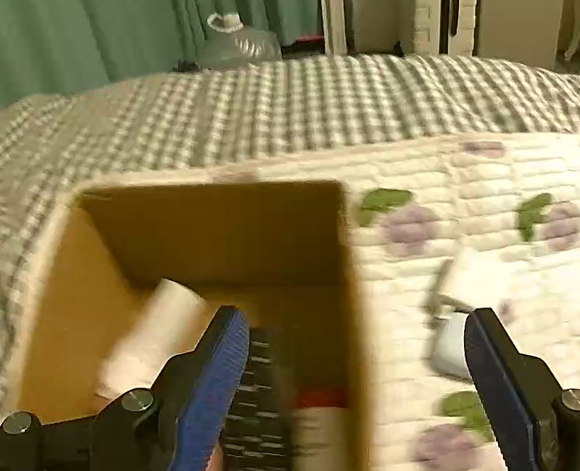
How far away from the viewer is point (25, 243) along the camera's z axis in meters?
0.347

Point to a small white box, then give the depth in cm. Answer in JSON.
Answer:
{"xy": [463, 279], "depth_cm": 30.9}

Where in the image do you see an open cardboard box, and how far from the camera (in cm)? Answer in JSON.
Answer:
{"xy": [230, 230], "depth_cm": 28.7}

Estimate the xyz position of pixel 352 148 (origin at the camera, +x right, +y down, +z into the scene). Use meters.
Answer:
(0.055, -0.076, 0.376)

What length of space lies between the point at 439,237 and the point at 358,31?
200.7 cm

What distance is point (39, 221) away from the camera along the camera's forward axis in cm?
36.9

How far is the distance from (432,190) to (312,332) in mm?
156

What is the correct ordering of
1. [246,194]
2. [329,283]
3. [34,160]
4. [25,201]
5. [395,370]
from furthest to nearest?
[34,160]
[25,201]
[329,283]
[395,370]
[246,194]

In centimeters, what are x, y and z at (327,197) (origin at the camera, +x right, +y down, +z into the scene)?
(2.2, -2.3, 26.0)

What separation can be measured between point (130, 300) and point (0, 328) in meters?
0.129

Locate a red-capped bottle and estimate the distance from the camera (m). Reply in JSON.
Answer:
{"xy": [322, 449], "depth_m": 0.234}

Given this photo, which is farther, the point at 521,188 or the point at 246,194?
the point at 521,188

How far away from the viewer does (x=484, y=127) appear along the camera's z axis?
0.395 metres

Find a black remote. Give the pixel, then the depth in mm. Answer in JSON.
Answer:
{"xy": [265, 449], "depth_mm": 236}

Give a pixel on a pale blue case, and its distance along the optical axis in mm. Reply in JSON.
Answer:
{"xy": [445, 343], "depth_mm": 284}

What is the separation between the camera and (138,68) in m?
1.696

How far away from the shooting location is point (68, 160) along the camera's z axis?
42.9 cm

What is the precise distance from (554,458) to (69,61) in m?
1.525

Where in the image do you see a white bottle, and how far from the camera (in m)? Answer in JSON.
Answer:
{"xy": [159, 329], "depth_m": 0.293}

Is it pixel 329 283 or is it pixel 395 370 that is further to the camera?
pixel 329 283

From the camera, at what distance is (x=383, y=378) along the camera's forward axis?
28.9 centimetres

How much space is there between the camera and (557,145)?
358 mm

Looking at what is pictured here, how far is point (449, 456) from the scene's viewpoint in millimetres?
246
